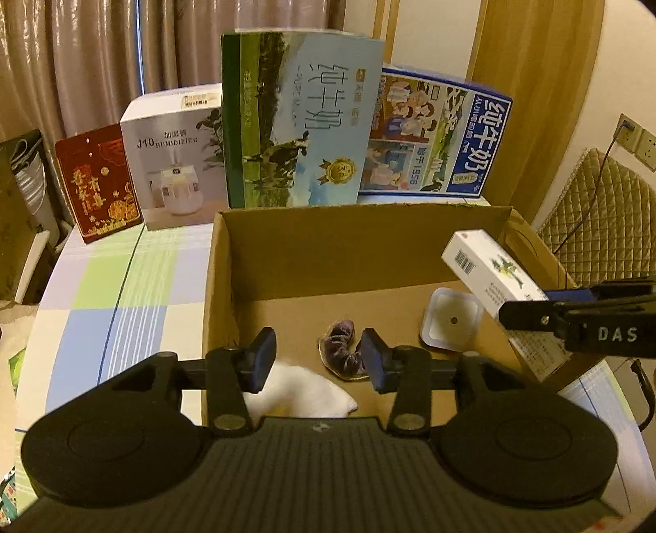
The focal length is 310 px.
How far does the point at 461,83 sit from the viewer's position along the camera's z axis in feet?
1.321

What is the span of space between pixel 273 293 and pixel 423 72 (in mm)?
417

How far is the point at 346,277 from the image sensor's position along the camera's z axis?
349 mm

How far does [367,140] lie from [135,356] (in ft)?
1.357

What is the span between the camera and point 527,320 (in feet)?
0.521

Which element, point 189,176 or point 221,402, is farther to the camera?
point 189,176

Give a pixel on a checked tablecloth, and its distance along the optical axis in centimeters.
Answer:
[122,294], 33.2 centimeters

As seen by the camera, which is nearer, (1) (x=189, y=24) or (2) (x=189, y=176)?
(2) (x=189, y=176)

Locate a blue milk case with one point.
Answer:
[439,135]

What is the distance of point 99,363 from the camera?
0.864 feet

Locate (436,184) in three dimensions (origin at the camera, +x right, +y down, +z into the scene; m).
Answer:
(0.219, -0.144, 0.541)

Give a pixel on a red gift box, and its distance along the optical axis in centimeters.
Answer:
(98,185), 34.3 centimeters

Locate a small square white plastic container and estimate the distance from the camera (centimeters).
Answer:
(451,321), 30.9 centimeters

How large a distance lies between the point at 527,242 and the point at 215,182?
408mm

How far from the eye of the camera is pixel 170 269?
0.373 meters

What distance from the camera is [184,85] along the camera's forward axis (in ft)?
3.397

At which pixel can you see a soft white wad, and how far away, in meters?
(304, 391), 0.252 meters

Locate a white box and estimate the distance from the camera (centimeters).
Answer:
[181,159], 35.8 centimeters

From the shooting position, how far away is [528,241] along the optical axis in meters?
0.296

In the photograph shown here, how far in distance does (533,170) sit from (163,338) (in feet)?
3.220

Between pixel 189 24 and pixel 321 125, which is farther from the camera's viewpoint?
pixel 189 24

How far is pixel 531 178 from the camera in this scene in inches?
29.52

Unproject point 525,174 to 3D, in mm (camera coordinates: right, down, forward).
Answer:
(601, -251, 726)
